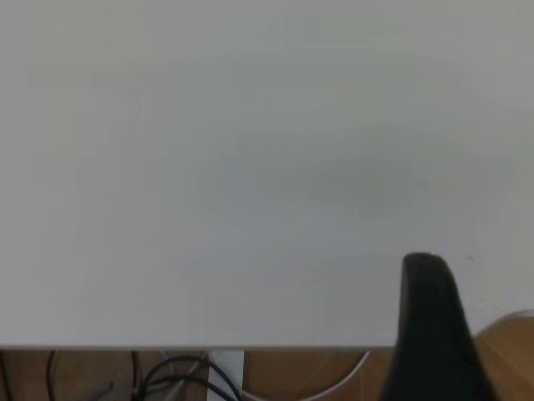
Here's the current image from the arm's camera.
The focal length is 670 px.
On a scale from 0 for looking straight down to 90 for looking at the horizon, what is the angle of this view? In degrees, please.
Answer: around 23°
